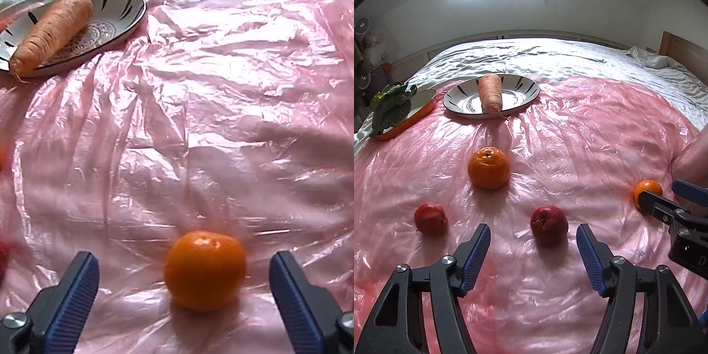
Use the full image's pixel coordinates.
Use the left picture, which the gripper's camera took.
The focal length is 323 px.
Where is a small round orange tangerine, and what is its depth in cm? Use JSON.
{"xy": [204, 270], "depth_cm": 13.2}
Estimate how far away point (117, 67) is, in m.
0.257
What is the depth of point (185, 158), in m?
0.189
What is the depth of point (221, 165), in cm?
18.4
